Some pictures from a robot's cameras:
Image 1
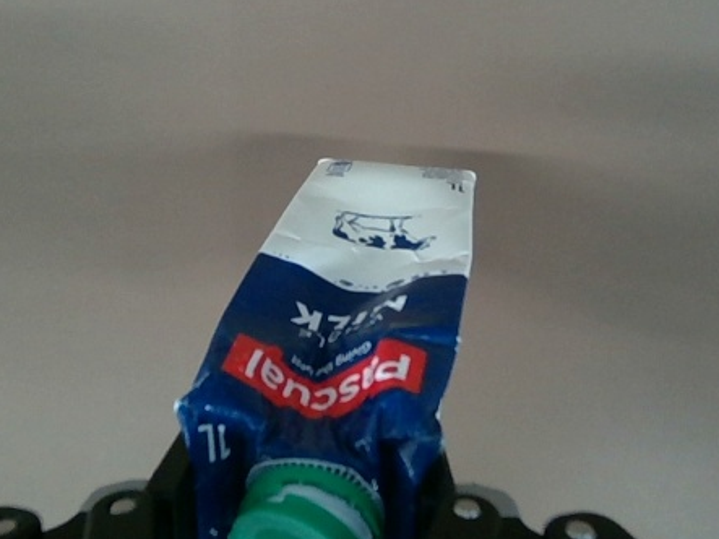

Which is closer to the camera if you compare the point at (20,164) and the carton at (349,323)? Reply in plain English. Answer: The closer one is the carton at (349,323).
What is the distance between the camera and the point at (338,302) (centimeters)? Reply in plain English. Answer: Around 15.8 centimeters.
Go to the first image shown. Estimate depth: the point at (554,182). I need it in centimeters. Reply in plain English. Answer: 39.2 centimeters.
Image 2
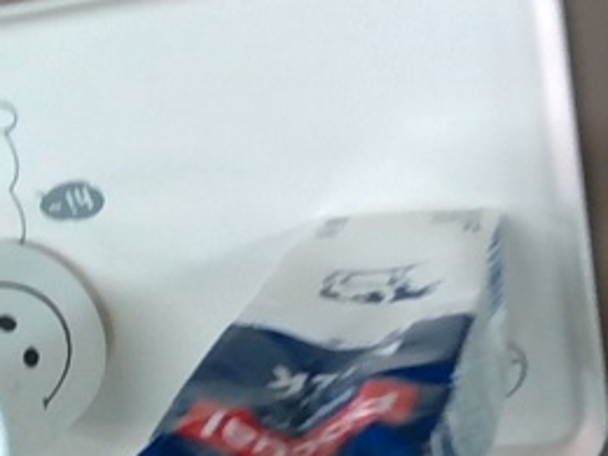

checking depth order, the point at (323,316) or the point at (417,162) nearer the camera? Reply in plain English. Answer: The point at (323,316) sits closer.
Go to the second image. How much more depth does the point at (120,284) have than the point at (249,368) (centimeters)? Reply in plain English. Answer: 15.9 centimeters.
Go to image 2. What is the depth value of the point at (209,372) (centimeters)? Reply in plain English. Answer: Roughly 22.6 centimeters.
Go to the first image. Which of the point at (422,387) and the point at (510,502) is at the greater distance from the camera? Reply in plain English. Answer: Probably the point at (510,502).
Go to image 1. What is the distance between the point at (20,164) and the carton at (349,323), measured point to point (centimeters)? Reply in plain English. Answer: The distance is about 36.6 centimeters.
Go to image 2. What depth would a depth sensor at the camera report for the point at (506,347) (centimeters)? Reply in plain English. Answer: Roughly 33.9 centimeters from the viewpoint.
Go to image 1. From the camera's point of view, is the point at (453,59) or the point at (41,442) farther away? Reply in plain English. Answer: The point at (41,442) is the farther one.
